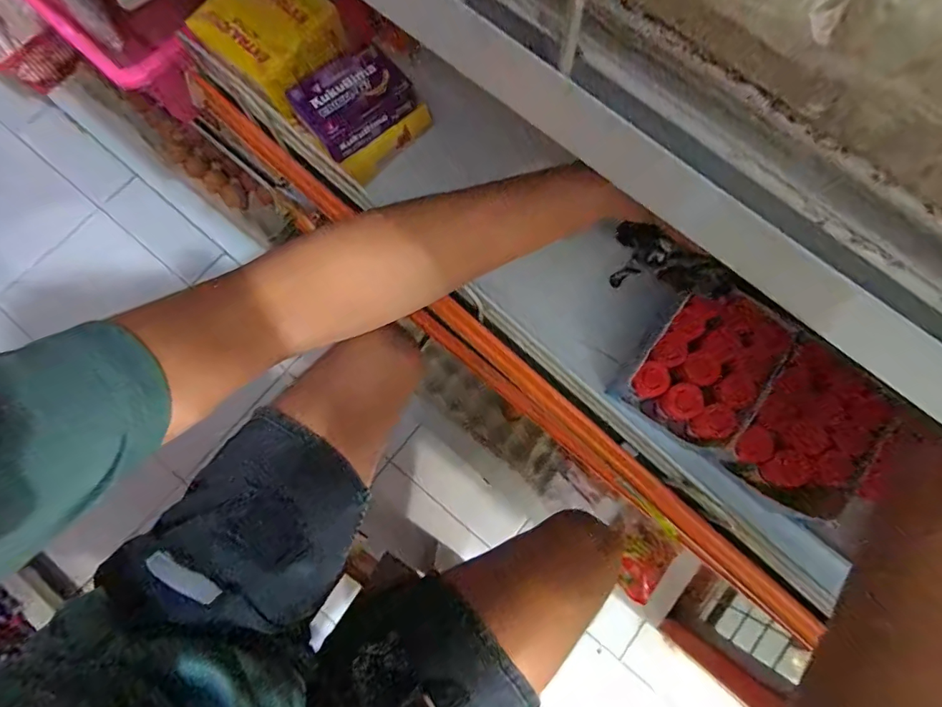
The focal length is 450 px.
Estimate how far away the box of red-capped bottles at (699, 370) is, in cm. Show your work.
Endpoints: (752, 299), (666, 429)
Physical size ≈ 11.5 cm
Size in pixels = √((752 − 666)² + (429 − 299)²) = 156 px
Distance from the camera = focal length × physical size / size in pixels = 450 × 11.5 / 156 = 33.2 cm
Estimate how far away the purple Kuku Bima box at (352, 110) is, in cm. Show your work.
Endpoints: (310, 130), (396, 65)
Physical size ≈ 8.9 cm
Size in pixels = √((396 − 310)² + (130 − 65)²) = 108 px
Distance from the camera = focal length × physical size / size in pixels = 450 × 8.9 / 108 = 37.1 cm
